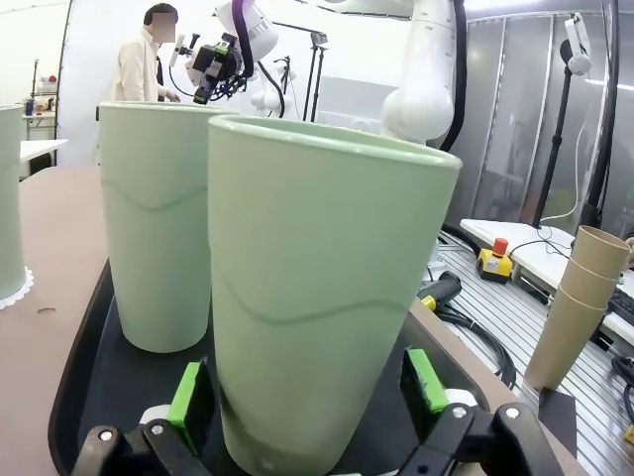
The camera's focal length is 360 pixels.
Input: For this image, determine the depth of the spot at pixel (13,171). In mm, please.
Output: Approx. 219mm.
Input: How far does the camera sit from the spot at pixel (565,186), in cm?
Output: Approx. 221.1cm.
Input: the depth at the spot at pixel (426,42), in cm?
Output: Approx. 56.5cm.
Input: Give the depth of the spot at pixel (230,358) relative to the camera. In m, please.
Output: Approx. 0.122m.
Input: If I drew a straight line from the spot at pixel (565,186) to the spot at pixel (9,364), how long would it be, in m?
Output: Approx. 2.989m.
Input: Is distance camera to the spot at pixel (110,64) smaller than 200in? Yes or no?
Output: Yes.
